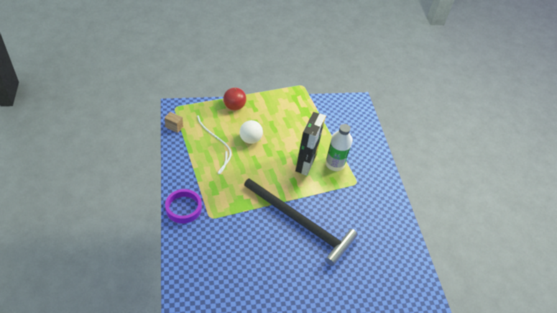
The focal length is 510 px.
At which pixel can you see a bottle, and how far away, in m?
[339,148], 1.392 m

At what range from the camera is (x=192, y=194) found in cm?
134.2

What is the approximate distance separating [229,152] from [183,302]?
463mm

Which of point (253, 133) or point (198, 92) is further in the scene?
point (198, 92)

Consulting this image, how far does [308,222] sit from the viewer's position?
1.311 m

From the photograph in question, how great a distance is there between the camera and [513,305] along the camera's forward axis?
6.766 ft

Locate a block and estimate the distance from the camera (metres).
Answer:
(173,122), 1.472 metres

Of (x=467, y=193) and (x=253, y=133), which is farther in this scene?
(x=467, y=193)

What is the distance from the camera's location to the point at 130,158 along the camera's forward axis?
236.2cm

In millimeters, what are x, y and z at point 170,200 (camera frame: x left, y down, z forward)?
(280, 115, 1331)

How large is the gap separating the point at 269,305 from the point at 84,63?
6.741ft

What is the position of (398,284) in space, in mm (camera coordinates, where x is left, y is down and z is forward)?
(-292, 313, 1250)

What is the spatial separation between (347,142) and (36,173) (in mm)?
1527

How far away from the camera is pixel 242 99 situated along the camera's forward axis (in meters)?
1.545

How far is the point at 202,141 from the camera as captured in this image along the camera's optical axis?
1.487 metres

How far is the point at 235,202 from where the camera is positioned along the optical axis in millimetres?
1359

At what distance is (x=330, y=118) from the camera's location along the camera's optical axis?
1602 mm

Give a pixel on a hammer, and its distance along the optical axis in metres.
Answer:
(306,223), 1.310 metres

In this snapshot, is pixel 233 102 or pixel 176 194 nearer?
pixel 176 194

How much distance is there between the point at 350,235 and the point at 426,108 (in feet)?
5.494

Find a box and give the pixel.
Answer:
(309, 143)
